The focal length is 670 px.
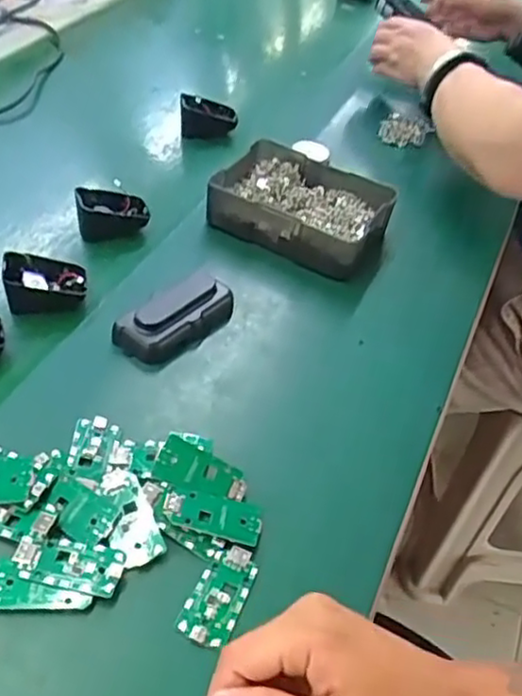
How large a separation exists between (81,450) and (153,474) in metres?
0.055

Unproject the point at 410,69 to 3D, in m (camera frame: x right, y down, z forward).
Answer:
(0.194, -0.363, 0.907)

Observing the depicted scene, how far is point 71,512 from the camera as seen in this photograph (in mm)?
415

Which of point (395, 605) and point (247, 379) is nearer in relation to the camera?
point (247, 379)

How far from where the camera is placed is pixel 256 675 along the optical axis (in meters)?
0.283

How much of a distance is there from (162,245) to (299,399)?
0.688ft

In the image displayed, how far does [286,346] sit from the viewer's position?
1.888ft

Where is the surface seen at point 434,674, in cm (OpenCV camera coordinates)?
(7.5, 14.1, 28.1)

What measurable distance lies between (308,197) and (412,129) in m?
0.261

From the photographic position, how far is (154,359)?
1.721ft

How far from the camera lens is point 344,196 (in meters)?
0.697

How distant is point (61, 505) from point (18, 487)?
3.0cm

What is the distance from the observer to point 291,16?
1571mm

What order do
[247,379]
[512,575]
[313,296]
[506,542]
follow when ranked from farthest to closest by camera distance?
[506,542]
[512,575]
[313,296]
[247,379]

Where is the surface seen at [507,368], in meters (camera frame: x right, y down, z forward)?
(0.312, 0.027, 0.855)

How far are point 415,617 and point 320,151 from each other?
80.8 centimetres

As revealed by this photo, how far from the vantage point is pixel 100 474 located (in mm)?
440

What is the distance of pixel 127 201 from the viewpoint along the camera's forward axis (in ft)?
2.170

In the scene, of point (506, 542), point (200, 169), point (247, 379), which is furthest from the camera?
point (506, 542)

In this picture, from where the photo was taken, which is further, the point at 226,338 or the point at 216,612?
the point at 226,338

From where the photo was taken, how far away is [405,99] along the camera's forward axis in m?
0.960

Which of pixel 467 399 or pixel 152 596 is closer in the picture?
pixel 152 596

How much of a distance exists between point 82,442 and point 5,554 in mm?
95
